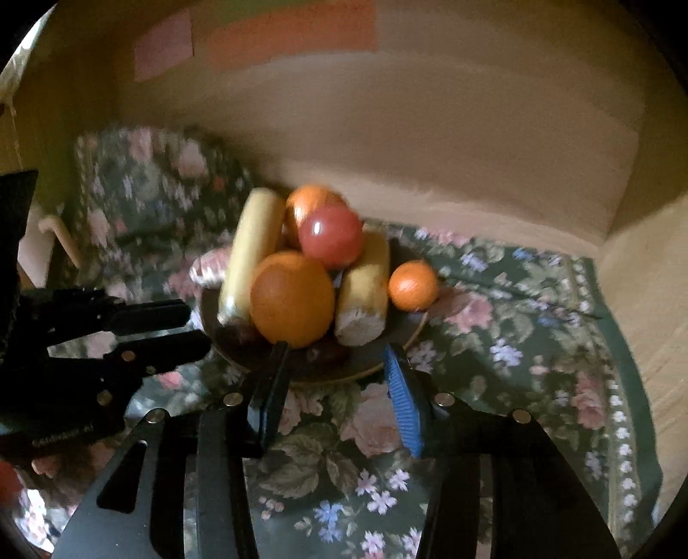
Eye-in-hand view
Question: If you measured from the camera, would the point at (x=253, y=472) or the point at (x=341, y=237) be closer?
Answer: The point at (x=253, y=472).

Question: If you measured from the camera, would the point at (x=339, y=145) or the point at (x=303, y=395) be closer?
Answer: The point at (x=303, y=395).

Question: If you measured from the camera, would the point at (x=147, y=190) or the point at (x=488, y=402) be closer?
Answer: The point at (x=488, y=402).

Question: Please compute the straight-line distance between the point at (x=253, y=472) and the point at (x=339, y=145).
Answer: 30.7 centimetres.

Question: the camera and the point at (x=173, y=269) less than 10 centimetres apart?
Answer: No.

